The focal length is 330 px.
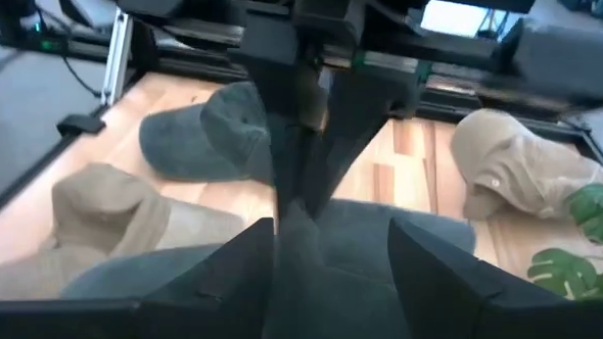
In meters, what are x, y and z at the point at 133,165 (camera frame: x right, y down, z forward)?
(-0.214, -0.004, 0.421)

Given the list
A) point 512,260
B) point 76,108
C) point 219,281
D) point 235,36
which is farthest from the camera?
point 76,108

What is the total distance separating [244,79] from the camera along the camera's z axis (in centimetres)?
57.9

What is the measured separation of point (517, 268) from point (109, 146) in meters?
0.518

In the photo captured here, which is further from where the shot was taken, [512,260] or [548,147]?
[548,147]

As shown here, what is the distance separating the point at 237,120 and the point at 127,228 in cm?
18.0

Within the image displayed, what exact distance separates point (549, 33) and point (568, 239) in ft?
1.324

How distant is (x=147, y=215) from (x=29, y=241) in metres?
0.147

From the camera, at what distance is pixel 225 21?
14.1cm

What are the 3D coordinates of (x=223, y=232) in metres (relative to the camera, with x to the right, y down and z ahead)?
(-0.074, 0.059, 0.312)

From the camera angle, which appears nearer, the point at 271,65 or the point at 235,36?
the point at 271,65

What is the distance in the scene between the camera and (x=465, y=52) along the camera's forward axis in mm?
110

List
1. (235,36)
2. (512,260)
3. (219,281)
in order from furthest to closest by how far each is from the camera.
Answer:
(512,260)
(235,36)
(219,281)

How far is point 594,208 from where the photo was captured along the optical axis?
32.5 centimetres

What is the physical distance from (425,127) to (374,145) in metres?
0.107

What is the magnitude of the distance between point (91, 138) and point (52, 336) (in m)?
0.494

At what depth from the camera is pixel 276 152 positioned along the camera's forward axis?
5.34 inches

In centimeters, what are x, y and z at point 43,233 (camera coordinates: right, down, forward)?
(-26.8, 6.6, 34.1)

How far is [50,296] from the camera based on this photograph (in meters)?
0.254

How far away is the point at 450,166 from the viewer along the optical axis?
46.6 centimetres

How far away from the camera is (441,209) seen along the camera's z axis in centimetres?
40.7

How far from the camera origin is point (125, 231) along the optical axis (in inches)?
11.70
